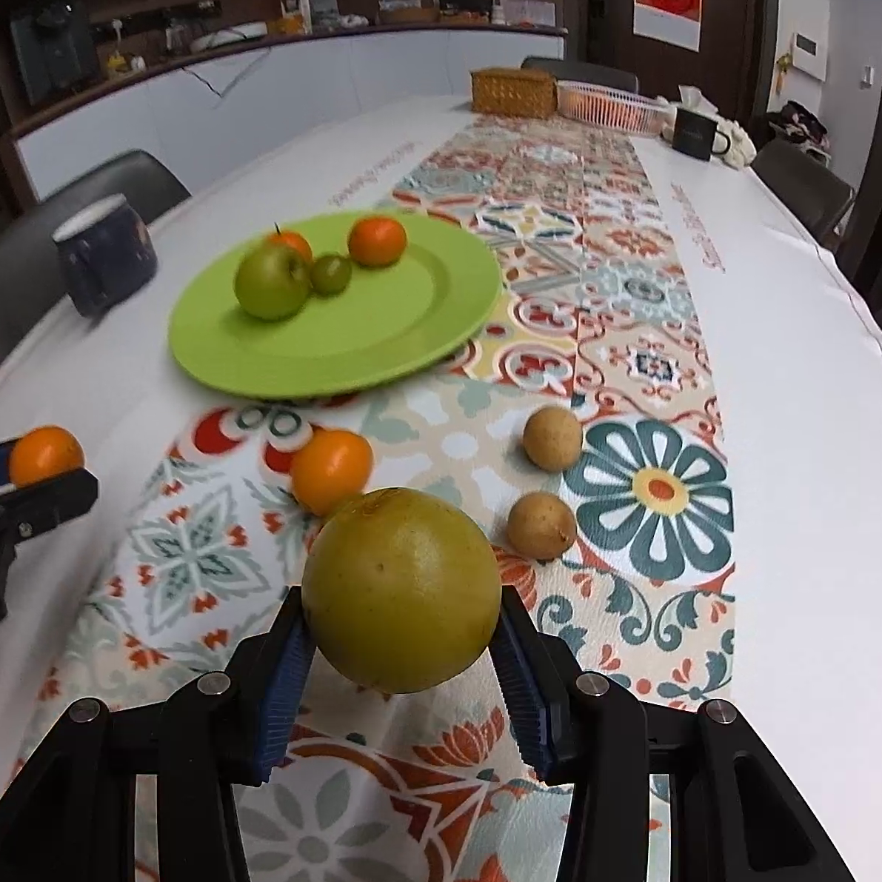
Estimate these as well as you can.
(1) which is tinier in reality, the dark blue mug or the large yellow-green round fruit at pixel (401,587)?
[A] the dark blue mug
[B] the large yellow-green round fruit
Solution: B
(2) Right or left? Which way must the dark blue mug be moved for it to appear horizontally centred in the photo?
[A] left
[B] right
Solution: B
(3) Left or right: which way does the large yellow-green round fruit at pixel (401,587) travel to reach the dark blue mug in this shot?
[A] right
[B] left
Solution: B
